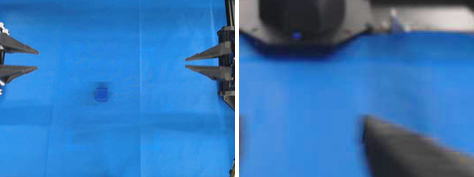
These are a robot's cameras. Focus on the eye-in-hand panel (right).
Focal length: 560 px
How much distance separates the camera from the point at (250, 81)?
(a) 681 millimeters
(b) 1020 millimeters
a
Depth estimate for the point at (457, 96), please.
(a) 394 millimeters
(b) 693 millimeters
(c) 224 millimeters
b
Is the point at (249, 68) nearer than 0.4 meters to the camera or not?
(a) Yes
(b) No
b
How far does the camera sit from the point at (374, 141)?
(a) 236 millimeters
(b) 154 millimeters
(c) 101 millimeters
b
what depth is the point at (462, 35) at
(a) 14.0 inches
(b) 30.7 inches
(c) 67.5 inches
b
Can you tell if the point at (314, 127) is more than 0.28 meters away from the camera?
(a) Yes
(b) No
a
